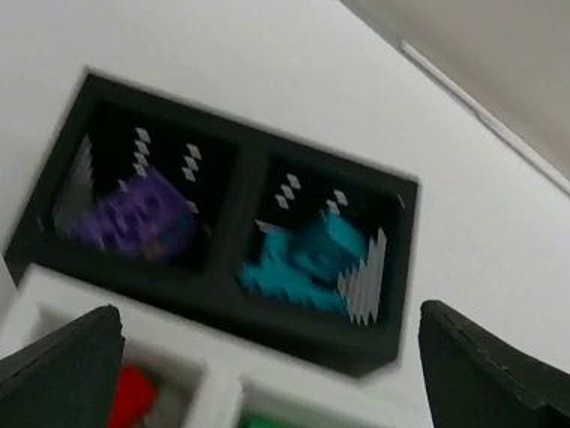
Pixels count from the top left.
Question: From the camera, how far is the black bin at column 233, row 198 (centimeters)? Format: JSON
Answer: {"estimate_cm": 29}

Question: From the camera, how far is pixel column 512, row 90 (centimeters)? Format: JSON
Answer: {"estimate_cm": 54}

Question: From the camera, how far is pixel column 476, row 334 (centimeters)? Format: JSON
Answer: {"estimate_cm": 12}

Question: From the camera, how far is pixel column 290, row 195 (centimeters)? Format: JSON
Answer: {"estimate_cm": 35}

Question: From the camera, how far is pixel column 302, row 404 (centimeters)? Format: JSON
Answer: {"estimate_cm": 26}

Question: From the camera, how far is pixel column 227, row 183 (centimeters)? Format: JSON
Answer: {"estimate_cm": 30}

